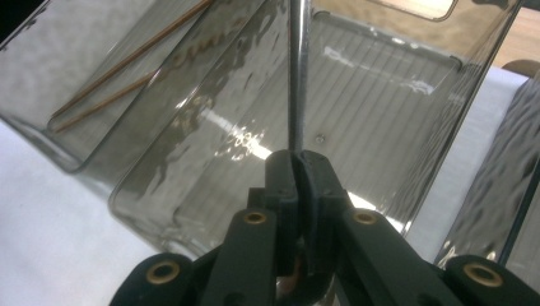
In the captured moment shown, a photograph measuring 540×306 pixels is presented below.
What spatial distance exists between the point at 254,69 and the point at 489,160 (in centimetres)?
19.9

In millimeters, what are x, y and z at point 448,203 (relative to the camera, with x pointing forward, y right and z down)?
(207, 136, 37)

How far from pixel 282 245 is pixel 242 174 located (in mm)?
165

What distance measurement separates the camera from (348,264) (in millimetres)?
70

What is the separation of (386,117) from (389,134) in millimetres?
16

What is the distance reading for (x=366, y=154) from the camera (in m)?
0.229

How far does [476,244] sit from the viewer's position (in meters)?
0.155

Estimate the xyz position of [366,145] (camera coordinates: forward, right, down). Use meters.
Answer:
(0.232, 0.082, -0.007)

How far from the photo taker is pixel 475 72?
17.5 cm

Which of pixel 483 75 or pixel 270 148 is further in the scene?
pixel 270 148

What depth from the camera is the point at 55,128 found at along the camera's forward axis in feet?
0.948

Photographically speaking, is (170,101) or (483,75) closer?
(483,75)

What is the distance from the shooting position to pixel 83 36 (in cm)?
28.5

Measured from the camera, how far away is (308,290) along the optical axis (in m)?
0.082

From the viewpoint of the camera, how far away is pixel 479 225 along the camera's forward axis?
0.538 ft

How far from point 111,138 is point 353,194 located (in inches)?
7.18
